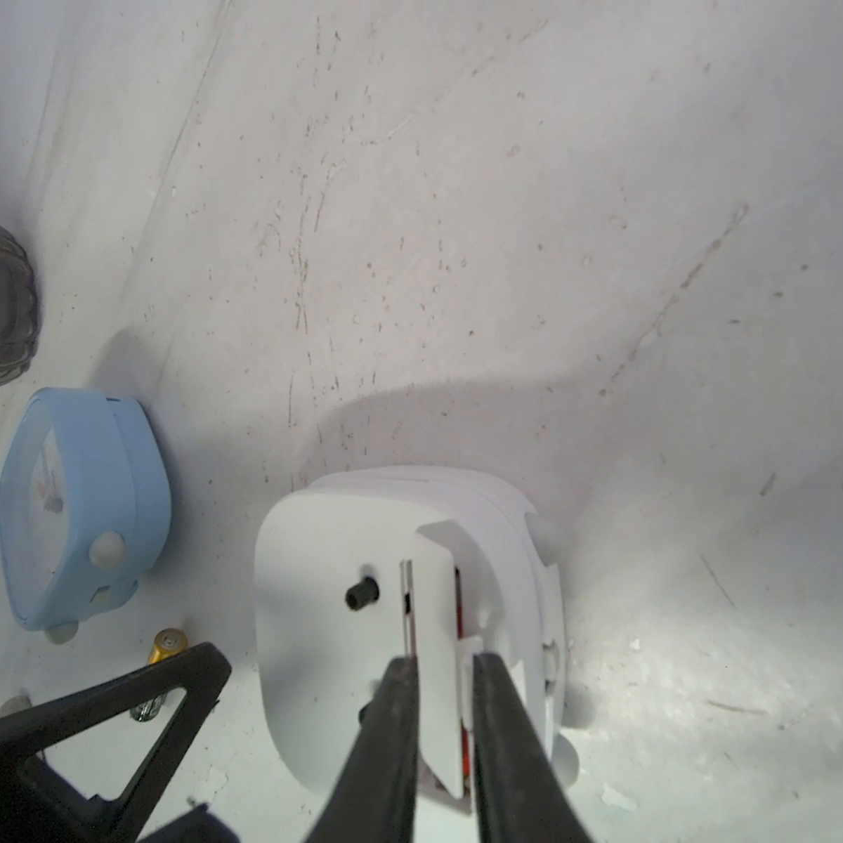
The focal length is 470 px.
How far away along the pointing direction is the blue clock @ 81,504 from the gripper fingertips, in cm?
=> Roughly 9.1 cm ahead of the tips.
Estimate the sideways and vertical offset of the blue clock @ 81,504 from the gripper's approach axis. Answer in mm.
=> It's 146 mm left and 29 mm down.
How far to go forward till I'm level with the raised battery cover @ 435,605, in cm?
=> 2.1 cm more.
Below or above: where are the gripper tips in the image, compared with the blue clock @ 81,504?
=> In the image, the gripper tips are below the blue clock @ 81,504.
